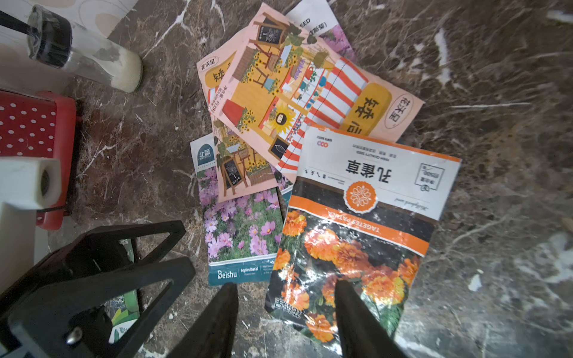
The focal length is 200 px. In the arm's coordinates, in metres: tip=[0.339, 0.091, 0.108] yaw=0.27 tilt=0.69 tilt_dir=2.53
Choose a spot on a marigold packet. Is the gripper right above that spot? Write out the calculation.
Marigold packet: pixel (357, 247)
Where the gripper would land: (334, 246)
Offset right in the picture ~ 0.019 m
Offset up in the picture ~ 0.001 m
Picture right, in the arm's axes = (cos(yaw), sin(yaw)) = (cos(0.27), sin(0.27)) = (0.964, 0.267)
Picture up, in the arm's axes = (-sin(yaw), cos(yaw)) = (-0.267, 0.964)
Move = offset right * picture right + offset up * picture up = 0.019 * (0.964, 0.267) + 0.001 * (-0.267, 0.964) = (0.018, 0.006) m
New position = tip + move = (0.339, 0.091) + (0.018, 0.006) = (0.357, 0.097) m
Length of the move = sqrt(0.018**2 + 0.006**2) = 0.019 m
Lined up (within 0.02 m)? 0.019 < 0.02, so yes
